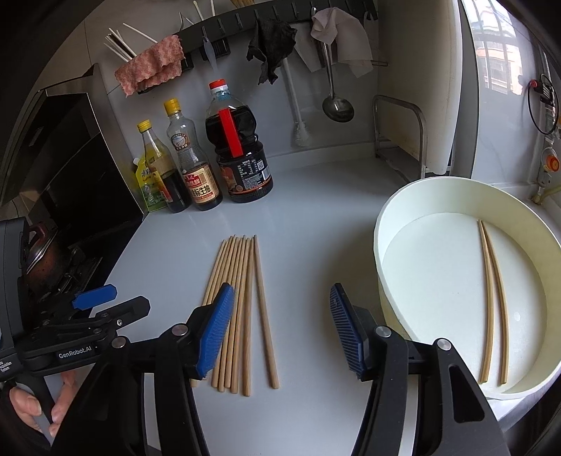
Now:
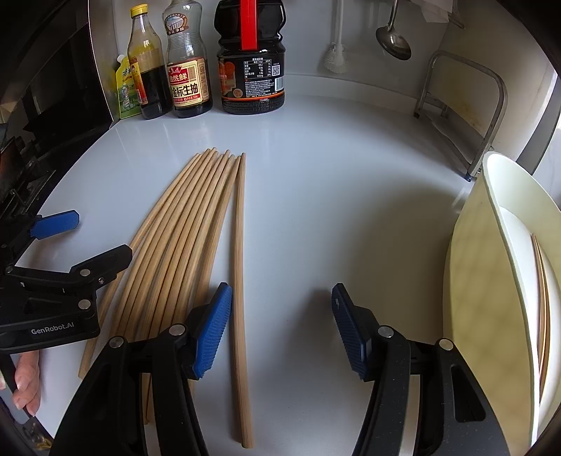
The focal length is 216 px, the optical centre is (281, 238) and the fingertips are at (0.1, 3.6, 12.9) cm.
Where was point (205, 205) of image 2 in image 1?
[239, 279]
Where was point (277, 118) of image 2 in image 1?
[271, 200]
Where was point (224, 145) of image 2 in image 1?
[240, 229]
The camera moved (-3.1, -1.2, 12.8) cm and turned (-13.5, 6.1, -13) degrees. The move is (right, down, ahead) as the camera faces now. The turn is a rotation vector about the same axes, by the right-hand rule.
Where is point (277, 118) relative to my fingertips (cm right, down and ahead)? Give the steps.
In image 1: (271, 200)
Lens distortion: too large to triangulate
Depth by eye ≈ 27.2 cm
Right of the camera ≈ -0.6 cm
Down from the camera ≈ -17.1 cm
Offset = (right, down, depth) − fingertips = (-0.6, -17.1, 27.2) − (0.1, 3.6, 12.9) = (-0.7, -20.7, 14.3) cm
Would closing now pinch that exact spot? no
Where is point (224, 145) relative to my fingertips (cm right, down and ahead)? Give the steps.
In image 1: (240, 229)
Lens distortion: too large to triangulate
Depth by eye ≈ 22.8 cm
Right of the camera ≈ -6.7 cm
Down from the camera ≈ -10.9 cm
Offset = (right, down, depth) − fingertips = (-6.7, -10.9, 22.8) − (0.1, 3.6, 12.9) = (-6.8, -14.5, 9.9) cm
Would closing now pinch that exact spot? no
